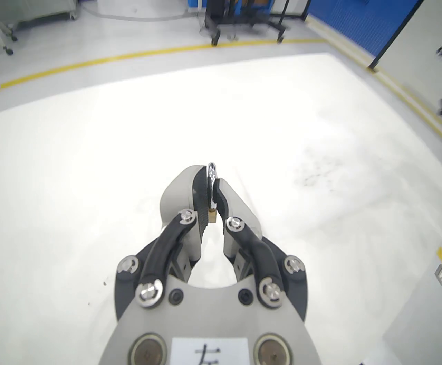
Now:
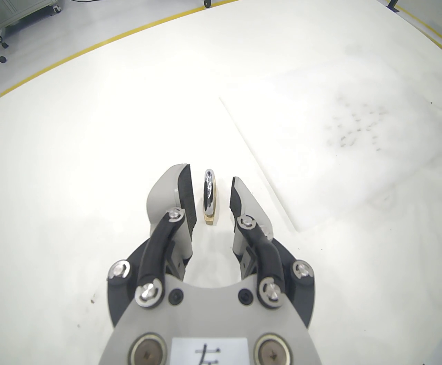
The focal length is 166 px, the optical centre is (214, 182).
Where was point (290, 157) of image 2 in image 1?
[267, 188]
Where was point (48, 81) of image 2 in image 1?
[81, 96]
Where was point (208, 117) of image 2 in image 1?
[210, 149]
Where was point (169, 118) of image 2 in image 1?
[181, 146]
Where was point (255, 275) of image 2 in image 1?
on the gripper
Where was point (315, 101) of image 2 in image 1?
[290, 150]
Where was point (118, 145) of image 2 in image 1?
[139, 160]
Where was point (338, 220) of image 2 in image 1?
[297, 238]
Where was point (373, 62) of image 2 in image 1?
[337, 125]
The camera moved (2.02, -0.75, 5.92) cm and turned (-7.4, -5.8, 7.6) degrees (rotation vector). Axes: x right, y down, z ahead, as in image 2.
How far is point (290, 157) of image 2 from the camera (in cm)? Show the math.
In image 1: (267, 188)
Lens distortion: small
With the camera's turn undone = (267, 188) rotated by (7.4, 5.8, -7.6) degrees = (285, 158)
Parallax in x = 285 - 290 = -5 px, too small to triangulate
Estimated depth ≈ 19.2 cm
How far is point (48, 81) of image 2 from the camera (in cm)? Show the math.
In image 1: (81, 96)
Lens distortion: too large to triangulate
Estimated depth ≈ 22.9 cm
